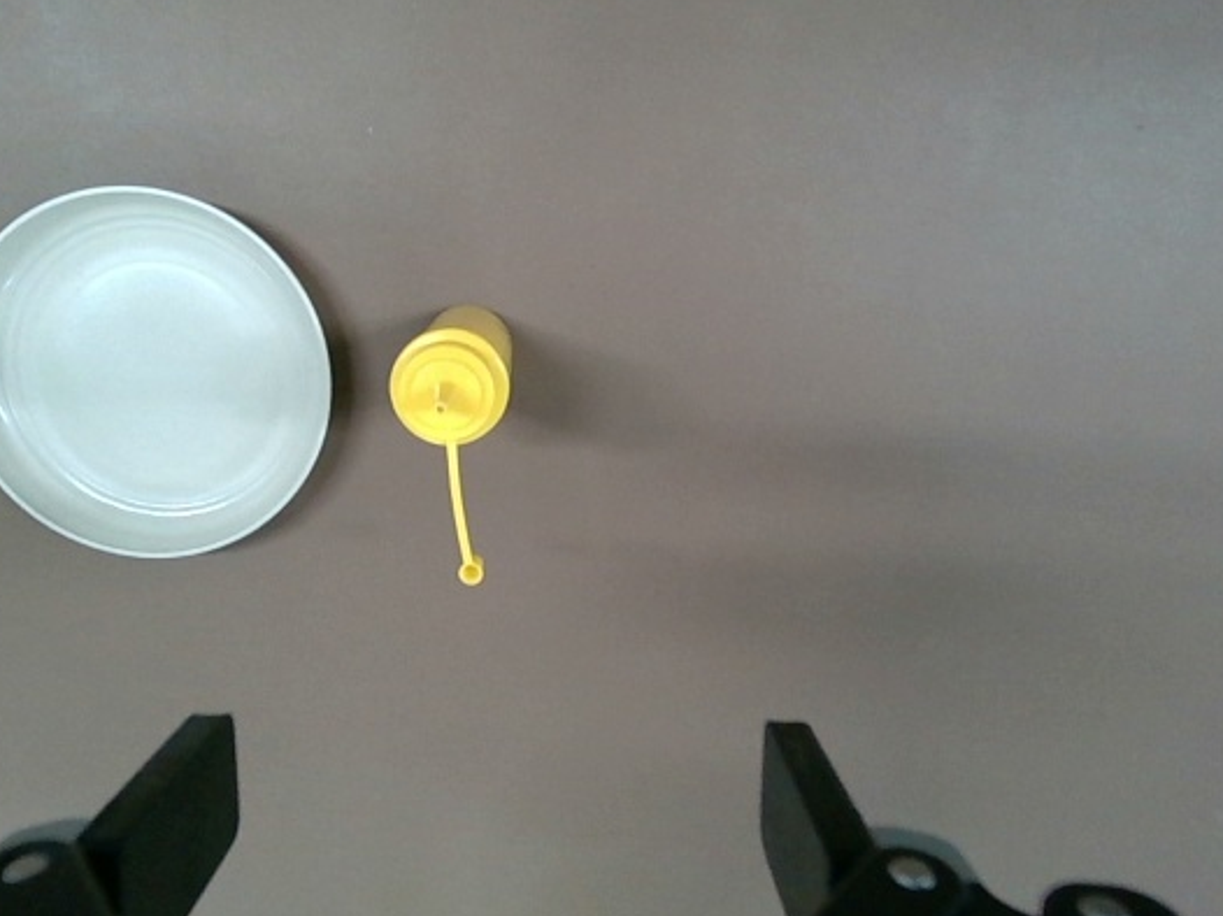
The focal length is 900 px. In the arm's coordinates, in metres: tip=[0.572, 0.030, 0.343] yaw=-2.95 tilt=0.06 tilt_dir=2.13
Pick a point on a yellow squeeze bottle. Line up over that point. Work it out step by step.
Yellow squeeze bottle: pixel (449, 375)
Going straight down, the gripper lands at: (527, 414)
Offset right in the picture ≈ -0.028 m
Offset up in the picture ≈ 0.042 m
Picture right, in the arm's axes = (cos(yaw), sin(yaw)) = (cos(-2.95), sin(-2.95)) = (-0.982, -0.190)
Picture up, in the arm's axes = (-sin(yaw), cos(yaw)) = (0.190, -0.982)
Move = offset right × picture right + offset up × picture up = -0.028 × (-0.982, -0.190) + 0.042 × (0.190, -0.982) = (0.035, -0.036) m
Target = tip + move = (0.572, 0.030) + (0.035, -0.036) = (0.607, -0.006) m
Distance to move = √(0.035² + (-0.036)²) = 0.050 m
Lined up already (within 0.02 m)? 0.050 ≥ 0.02, so no
